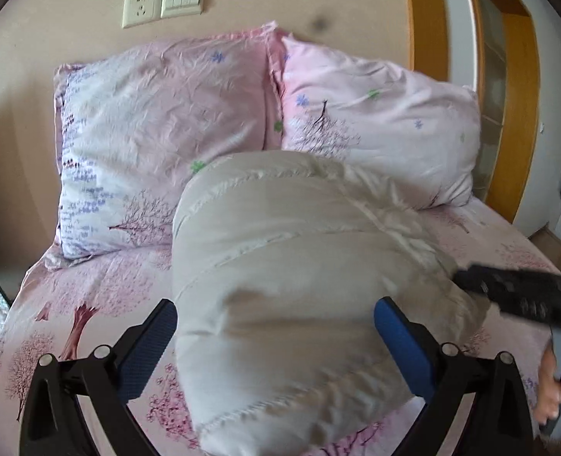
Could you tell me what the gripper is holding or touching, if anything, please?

The gripper at the bottom left isn't clearly holding anything, although its fingers are in front of the bed and the greyish fabric item.

The pink bed sheet near (84, 299) is how far from the camera? No need to be exact.

0.25 m

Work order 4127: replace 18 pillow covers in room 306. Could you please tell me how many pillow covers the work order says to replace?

The work order says to replace 18 pillow covers.

In this picture, how far from the camera is the spot at (390, 390)? No need to be exact.

0.08 m

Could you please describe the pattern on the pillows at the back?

The pillows have a pale background with a small floral and plant-like print.

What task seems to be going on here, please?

Handling bedding or a cushion, perhaps making the bed

The spot at (163, 98) — depth? No need to be exact.

0.30 m

